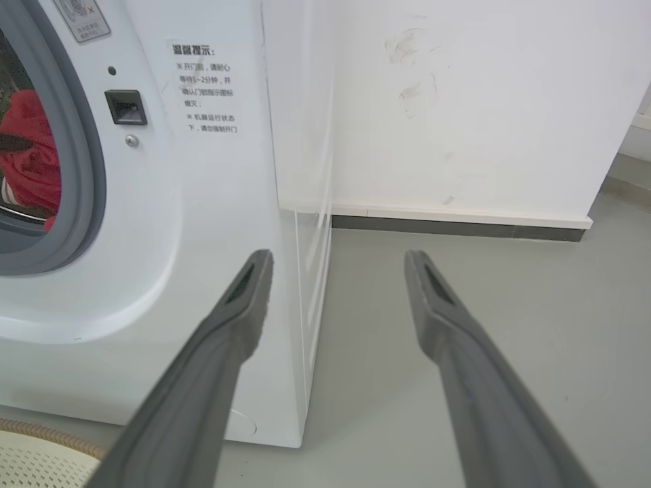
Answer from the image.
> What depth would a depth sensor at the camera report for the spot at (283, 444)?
469 mm
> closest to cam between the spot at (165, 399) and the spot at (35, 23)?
the spot at (165, 399)
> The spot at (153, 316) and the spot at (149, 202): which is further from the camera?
the spot at (153, 316)
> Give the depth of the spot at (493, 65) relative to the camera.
676 mm
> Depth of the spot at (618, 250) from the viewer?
855 mm
